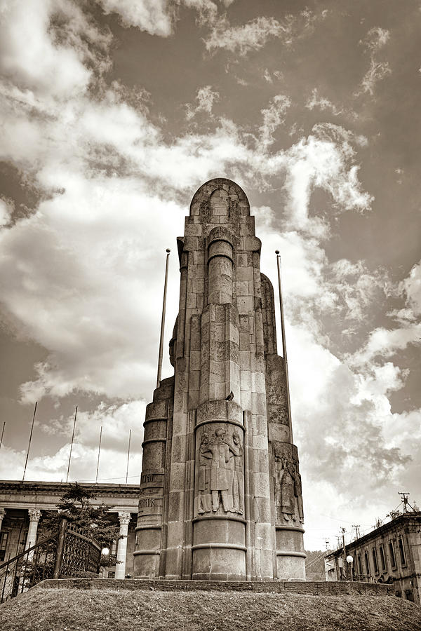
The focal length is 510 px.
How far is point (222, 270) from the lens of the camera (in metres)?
16.4

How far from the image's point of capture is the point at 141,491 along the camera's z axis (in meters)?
14.4

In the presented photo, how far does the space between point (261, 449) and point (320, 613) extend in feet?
18.8

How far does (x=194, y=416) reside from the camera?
14.5 metres

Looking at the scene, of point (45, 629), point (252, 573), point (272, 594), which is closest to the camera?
point (45, 629)

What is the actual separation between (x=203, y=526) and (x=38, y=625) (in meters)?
5.60

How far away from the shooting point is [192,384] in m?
15.3

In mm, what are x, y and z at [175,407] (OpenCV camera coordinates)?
(-1054, 2743, 15016)

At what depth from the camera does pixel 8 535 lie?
2395 inches

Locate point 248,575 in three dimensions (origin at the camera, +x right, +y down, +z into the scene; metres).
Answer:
(0.95, 6.55, 12.73)

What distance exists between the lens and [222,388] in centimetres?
1454

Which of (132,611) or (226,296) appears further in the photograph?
(226,296)

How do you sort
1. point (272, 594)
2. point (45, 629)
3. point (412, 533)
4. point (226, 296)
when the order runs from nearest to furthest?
point (45, 629)
point (272, 594)
point (226, 296)
point (412, 533)

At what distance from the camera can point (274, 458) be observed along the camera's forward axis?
588 inches

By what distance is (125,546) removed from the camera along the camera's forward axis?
174 ft

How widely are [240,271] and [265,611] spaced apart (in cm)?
1093

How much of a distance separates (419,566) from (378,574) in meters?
14.6

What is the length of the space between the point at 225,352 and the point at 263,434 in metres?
2.62

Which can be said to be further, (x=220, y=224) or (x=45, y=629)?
(x=220, y=224)

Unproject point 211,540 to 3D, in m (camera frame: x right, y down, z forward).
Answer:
(0.03, 5.48, 12.30)

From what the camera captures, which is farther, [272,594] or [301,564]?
[301,564]

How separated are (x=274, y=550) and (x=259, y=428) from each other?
323 centimetres

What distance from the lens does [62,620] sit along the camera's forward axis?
7695mm
